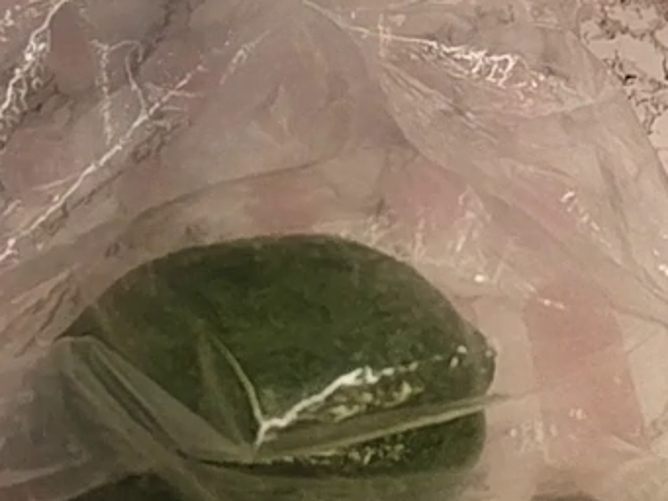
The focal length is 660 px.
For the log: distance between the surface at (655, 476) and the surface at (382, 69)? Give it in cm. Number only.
17.2
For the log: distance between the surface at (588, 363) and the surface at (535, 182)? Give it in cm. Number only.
7.1
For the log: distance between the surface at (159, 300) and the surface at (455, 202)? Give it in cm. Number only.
11.0
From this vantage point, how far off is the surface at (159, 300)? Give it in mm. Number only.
129
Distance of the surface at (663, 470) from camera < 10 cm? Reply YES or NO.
NO.
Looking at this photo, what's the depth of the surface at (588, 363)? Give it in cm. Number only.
17.3
